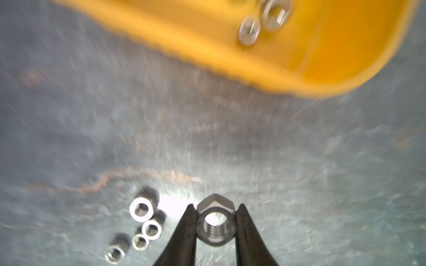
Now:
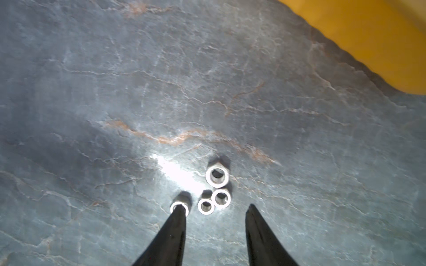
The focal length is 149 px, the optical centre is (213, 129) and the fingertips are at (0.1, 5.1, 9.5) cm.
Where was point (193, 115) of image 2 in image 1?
[108, 158]
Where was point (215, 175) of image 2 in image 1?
[144, 207]
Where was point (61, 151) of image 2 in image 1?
out of view
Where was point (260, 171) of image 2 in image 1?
[185, 191]
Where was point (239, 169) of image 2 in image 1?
[165, 194]
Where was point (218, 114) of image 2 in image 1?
[131, 150]
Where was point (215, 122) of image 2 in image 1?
[130, 158]
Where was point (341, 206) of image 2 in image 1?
[267, 202]
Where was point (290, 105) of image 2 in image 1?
[193, 124]
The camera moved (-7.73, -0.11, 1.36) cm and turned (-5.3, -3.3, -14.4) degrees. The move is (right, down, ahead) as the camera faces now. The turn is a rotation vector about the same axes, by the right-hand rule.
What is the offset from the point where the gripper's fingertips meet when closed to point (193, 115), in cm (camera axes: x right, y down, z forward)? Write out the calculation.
Match in image 1: (108, 158)
Lens distortion: small
Without the rotation = (108, 158) rotated by (5.3, 3.3, 14.4) degrees = (119, 119)
Parallax in x = 119 - 193 = -74 px
Pixels from centre = 119 - 213 = -94 px
Depth = (focal length * move right - pixels from centre * move ahead) / parallax = (149 * (-7.73) - (-94) * 1.36) / (-74) = (-1151.77 - (-127.84)) / (-74) = -1023.93 / (-74) = 13.8 cm
Right of the camera = (x - centre x) * depth / focal length = (193 - 213) * 13.8 / 149 = -1.9 cm
Down from the camera = (y - centre y) * depth / focal length = (115 - 129) * 13.8 / 149 = -1.3 cm
Offset = (right, down, depth) - fingertips = (-1.9, -1.3, 13.8) - (0.1, 5.1, 9.5) = (-2.0, -6.4, 4.3) cm
Would the fingertips close on that exact spot? no
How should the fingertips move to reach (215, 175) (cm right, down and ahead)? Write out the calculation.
Match in image 1: (144, 207)
Lens distortion: small
Without the rotation = (144, 207) rotated by (5.3, 3.3, 14.4) degrees = (142, 172)
Parallax in x = 142 - 215 = -73 px
Pixels from centre = 142 - 213 = -71 px
Depth = (focal length * move right - pixels from centre * move ahead) / parallax = (149 * (-7.73) - (-71) * 1.36) / (-73) = (-1151.77 - (-96.56)) / (-73) = -1055.21 / (-73) = 14.5 cm
Right of the camera ≈ 0.2 cm
Down from the camera ≈ 4.1 cm
Offset = (right, down, depth) - fingertips = (0.2, 4.1, 14.5) - (0.1, 5.1, 9.5) = (0.1, -1.0, 5.0) cm
Would the fingertips close on that exact spot? no
